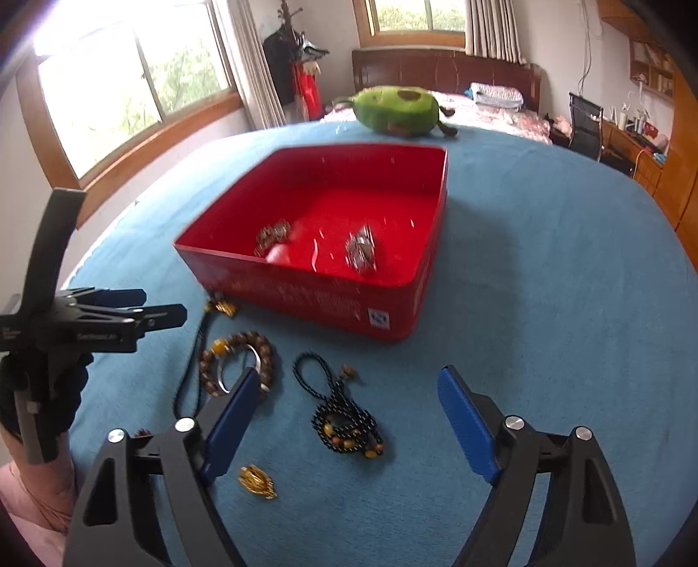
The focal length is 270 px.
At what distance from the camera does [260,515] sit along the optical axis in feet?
0.446

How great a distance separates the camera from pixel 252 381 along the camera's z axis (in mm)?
102

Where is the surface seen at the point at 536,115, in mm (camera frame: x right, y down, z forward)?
(1616, -1561, 1469)

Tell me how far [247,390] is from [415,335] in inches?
5.79

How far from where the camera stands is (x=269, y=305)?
0.240 meters

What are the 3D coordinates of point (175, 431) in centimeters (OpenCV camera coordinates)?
(-5.3, 4.1, 6.2)

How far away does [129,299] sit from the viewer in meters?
0.209

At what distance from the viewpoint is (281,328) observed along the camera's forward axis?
0.233 m

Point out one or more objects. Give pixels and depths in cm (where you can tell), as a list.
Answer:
- brown bead bracelet (236,349)
- dark bead necklace (340,415)
- green avocado plush (397,109): 42.7 cm
- red tray (332,301): 19.2 cm

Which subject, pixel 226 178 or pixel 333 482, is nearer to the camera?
pixel 333 482

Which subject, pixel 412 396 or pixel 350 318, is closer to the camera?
pixel 412 396

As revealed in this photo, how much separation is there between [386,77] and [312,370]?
2827 millimetres

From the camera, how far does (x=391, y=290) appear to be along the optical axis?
160 millimetres

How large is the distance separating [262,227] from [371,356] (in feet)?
0.753

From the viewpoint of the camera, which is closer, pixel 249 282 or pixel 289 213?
pixel 249 282

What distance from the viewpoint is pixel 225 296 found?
0.881 feet

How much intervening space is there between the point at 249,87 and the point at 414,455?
2203 mm

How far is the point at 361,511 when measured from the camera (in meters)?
0.134
